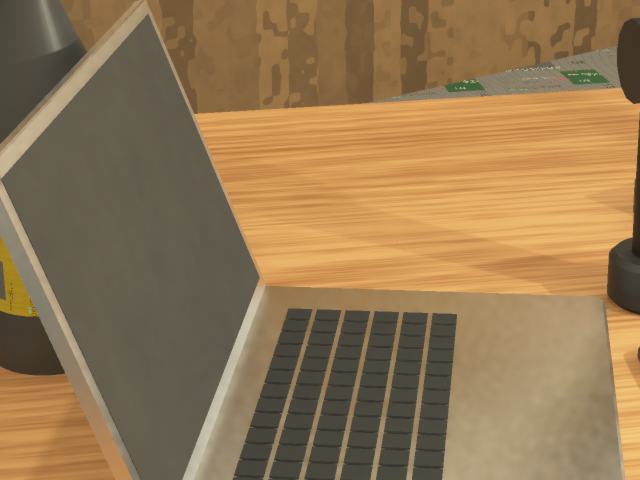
Prompt: At what distance from the camera does the laptop at column 257, row 353 appear?
Response: 104.4 cm

Prompt: I want to know how far point column 425, row 46 is from the camera.
Response: 384.0 cm

Prompt: Determine whether point column 546, row 147 is located at a distance greater than 200 cm from the camera.
Response: no

Prompt: the depth at point column 562, row 419?
Response: 95.6 cm

Prompt: Farther one, point column 153, row 77 or point column 216, row 469?
Response: point column 153, row 77

Prompt: Are the camera and point column 567, row 318 separated by more than 180 cm?
Response: no

Prompt: How far off is point column 216, row 469 from the laptop at column 257, row 353?
Response: 14.9 cm

Prompt: Estimate the distance from the camera to point column 274, row 272.
Response: 120.1 cm

